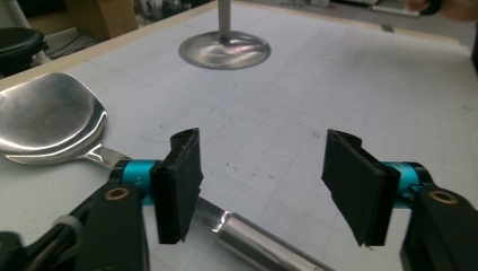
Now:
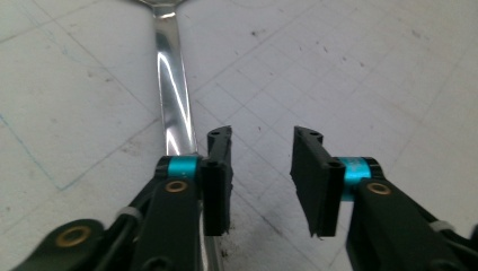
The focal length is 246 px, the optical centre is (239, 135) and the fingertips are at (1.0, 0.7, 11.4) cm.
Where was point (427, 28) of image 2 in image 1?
[324, 127]
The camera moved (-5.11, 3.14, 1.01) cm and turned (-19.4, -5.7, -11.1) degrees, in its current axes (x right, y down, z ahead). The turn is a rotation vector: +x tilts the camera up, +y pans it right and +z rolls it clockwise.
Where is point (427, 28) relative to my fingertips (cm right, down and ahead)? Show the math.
In image 1: (324, 127)
Lens distortion: small
With the camera's turn undone = (324, 127) rotated by (19.4, 5.7, 11.1) degrees = (367, 59)
Parallax in x = 367 - 427 = -60 px
Pixels from centre = 367 - 239 = 128 px
Depth = (focal length · move right - pixels from centre · move ahead) / parallax = (246 · (-5.11) - 128 · 1.01) / (-60) = (-1257.06 - 129.28) / (-60) = -1386.34 / (-60) = 23.1 cm
Right of the camera ≈ 17.9 cm
Down from the camera ≈ -10.2 cm
From the fingertips = (right, down, depth) - fingertips = (17.9, -10.2, 23.1) - (1.0, 0.7, 11.4) = (16.9, -10.9, 11.7) cm
Between the fingers? no
